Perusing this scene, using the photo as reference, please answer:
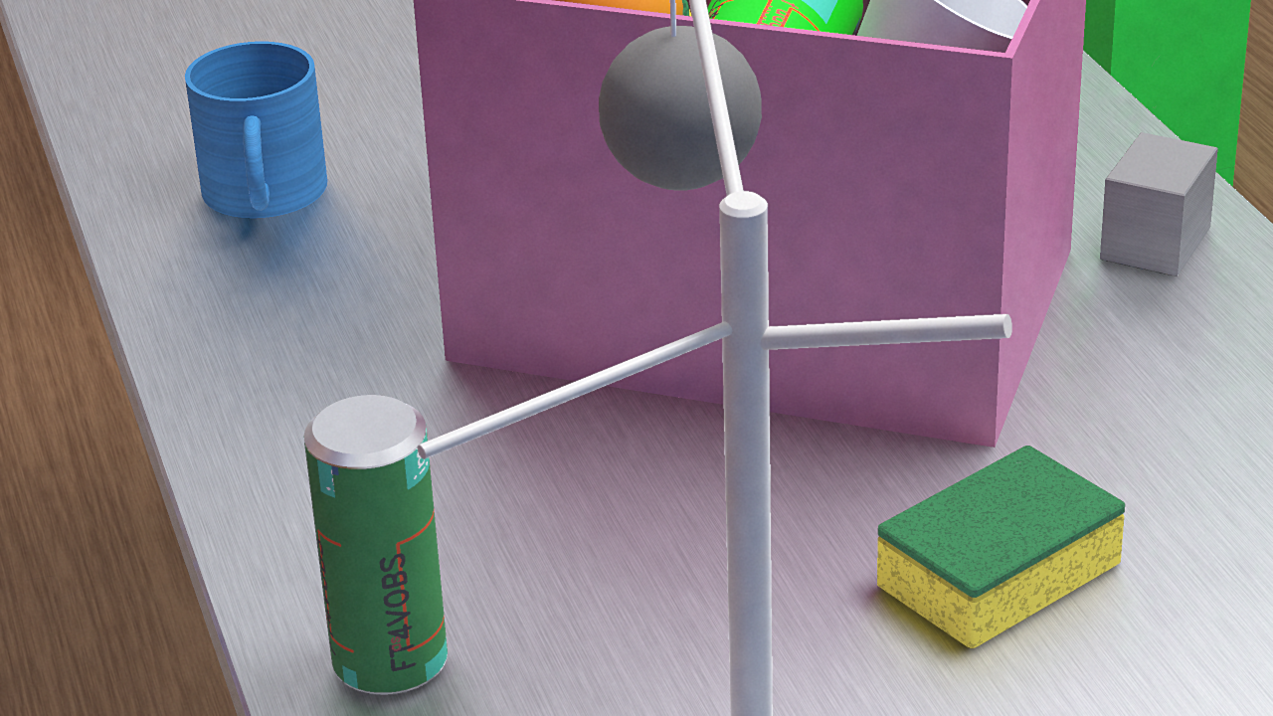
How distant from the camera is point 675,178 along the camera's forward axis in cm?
109.3

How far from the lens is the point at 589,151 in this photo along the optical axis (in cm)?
135.8

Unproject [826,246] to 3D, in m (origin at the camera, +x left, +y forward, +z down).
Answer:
(-0.094, 1.342, -0.055)

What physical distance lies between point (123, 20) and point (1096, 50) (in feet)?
3.89

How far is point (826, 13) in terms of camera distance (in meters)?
1.40

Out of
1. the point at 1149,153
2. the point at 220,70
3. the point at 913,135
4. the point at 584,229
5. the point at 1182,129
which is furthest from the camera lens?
the point at 1182,129

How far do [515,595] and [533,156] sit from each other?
0.23 metres

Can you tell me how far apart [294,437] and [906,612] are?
0.34 meters

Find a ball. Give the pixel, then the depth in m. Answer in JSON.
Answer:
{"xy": [675, 108], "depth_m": 1.075}

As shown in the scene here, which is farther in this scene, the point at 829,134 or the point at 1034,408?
the point at 1034,408

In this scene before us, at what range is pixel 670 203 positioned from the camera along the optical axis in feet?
4.46

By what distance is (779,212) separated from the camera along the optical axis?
4.399 ft

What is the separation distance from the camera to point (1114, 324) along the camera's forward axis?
1.47m

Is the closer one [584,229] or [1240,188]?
[584,229]

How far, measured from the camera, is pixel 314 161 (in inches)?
62.96

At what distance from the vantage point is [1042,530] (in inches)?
49.44

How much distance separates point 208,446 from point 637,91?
0.42 metres

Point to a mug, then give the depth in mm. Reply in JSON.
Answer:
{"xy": [257, 134], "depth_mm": 1542}

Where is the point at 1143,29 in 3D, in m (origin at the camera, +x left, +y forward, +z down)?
(-0.496, 2.660, -0.322)
